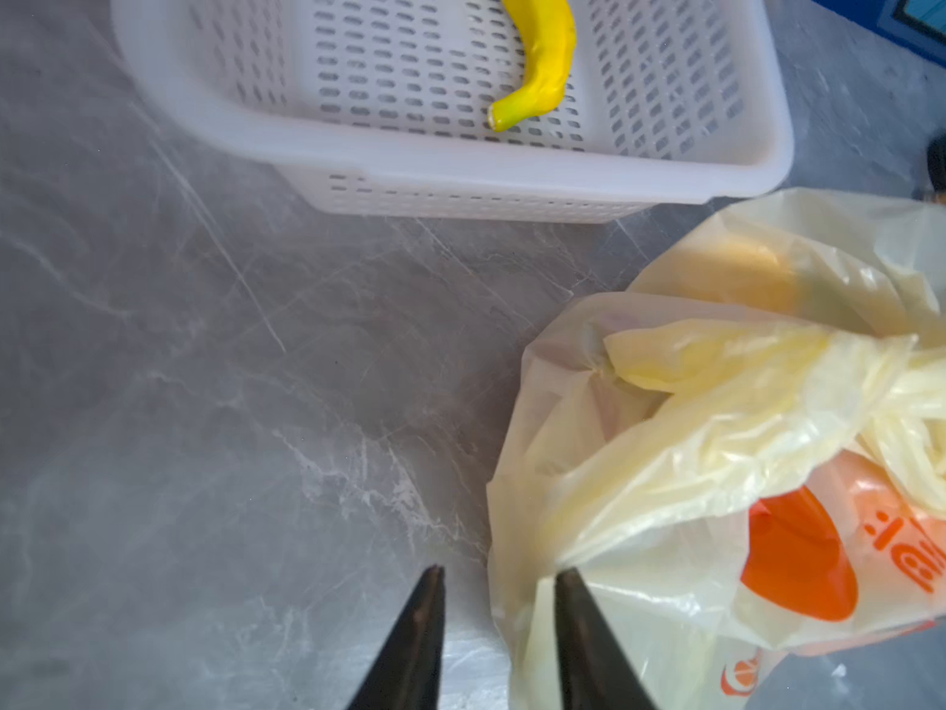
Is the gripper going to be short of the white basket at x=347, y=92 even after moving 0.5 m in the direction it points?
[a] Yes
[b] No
[b] No
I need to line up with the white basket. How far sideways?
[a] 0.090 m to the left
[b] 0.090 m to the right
[a] 0.090 m to the left
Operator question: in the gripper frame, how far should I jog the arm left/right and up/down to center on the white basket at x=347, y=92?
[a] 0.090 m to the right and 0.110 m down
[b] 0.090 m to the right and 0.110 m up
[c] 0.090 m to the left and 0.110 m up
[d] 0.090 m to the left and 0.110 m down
[c] 0.090 m to the left and 0.110 m up
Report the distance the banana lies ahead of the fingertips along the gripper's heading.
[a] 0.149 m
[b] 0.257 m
[b] 0.257 m
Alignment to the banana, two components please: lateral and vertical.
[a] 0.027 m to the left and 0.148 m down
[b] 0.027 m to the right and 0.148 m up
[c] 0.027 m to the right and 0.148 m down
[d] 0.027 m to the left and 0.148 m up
[b] 0.027 m to the right and 0.148 m up
